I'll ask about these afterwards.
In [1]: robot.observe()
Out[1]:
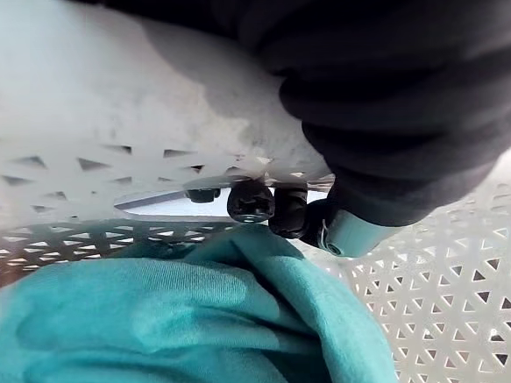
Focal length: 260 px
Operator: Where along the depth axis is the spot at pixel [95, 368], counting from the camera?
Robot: It's about 0.099 m away.
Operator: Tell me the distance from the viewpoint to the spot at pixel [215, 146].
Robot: 0.081 m, roughly.
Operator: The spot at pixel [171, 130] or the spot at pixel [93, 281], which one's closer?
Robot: Going with the spot at pixel [171, 130].
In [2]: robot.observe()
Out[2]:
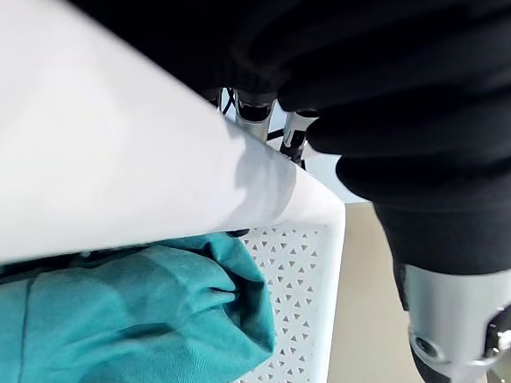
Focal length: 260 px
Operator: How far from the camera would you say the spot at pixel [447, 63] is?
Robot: The depth is 0.044 m.
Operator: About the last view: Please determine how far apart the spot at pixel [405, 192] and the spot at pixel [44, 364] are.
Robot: ~0.136 m
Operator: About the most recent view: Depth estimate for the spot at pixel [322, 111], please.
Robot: Roughly 0.067 m.
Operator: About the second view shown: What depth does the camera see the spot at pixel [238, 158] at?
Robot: Close to 0.076 m.
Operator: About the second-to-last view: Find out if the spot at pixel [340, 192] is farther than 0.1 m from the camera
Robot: No.
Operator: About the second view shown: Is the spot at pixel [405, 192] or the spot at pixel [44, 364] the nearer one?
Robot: Going with the spot at pixel [405, 192].
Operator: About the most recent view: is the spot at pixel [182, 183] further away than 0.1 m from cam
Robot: No.
